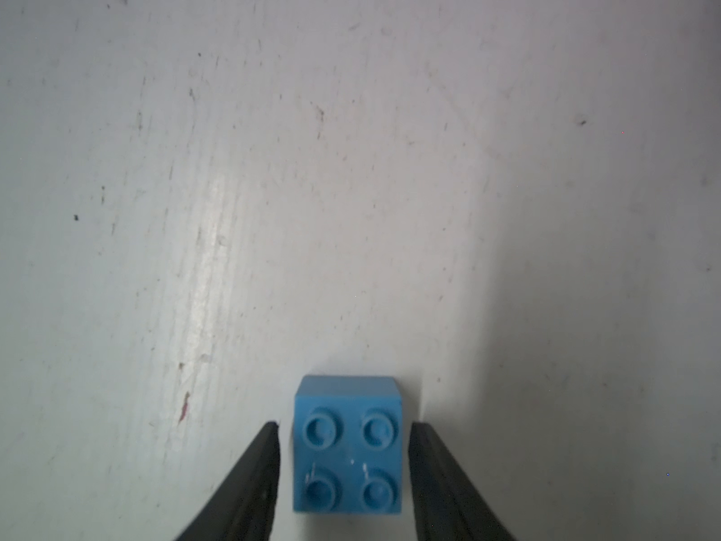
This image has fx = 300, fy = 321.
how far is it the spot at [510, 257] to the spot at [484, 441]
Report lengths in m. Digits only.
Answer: 0.063
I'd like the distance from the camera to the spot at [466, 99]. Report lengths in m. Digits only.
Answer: 0.116
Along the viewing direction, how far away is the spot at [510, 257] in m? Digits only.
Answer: 0.116
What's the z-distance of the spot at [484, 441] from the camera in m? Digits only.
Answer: 0.114
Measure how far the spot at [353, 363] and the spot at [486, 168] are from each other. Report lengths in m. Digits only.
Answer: 0.083
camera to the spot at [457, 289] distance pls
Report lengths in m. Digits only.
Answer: 0.114
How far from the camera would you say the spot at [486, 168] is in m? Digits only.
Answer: 0.116
